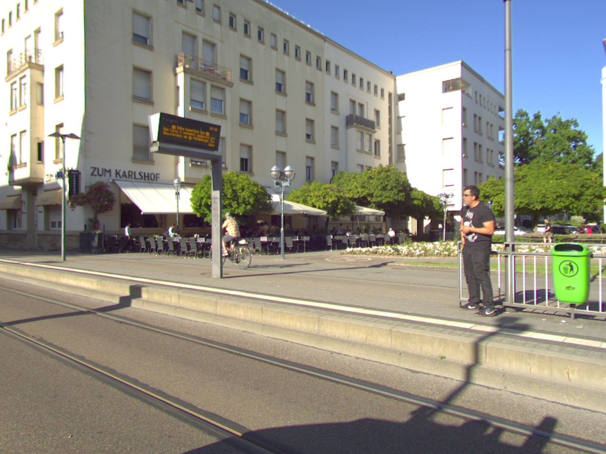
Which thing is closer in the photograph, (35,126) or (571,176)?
(35,126)

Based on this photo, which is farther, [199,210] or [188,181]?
[188,181]

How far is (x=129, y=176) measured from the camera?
24.2 metres

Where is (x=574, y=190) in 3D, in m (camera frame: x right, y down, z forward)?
(17.81, -2.34, 28.98)

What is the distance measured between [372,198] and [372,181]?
4.34 feet

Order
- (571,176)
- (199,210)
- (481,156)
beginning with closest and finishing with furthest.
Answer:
(199,210), (571,176), (481,156)

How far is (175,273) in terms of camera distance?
11.4 meters

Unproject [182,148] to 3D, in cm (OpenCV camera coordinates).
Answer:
(-260, -166, 912)

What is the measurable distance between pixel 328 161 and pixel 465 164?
16.8m

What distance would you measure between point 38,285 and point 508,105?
1102 cm

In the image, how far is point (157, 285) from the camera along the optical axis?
8450 millimetres

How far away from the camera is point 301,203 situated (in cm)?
2794

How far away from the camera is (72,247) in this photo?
23.0m

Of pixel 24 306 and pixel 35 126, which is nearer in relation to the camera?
pixel 24 306

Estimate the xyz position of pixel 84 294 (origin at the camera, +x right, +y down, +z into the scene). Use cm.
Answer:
(-471, 142, 902)

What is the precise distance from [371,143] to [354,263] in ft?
99.5

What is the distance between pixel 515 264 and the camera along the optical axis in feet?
19.6

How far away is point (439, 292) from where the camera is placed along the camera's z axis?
27.1ft

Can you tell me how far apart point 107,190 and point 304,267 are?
14485 mm

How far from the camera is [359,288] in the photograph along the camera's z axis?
27.4ft

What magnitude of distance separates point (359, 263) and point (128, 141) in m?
15.7

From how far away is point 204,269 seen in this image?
13105 millimetres

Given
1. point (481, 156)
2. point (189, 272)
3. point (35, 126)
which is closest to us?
point (189, 272)
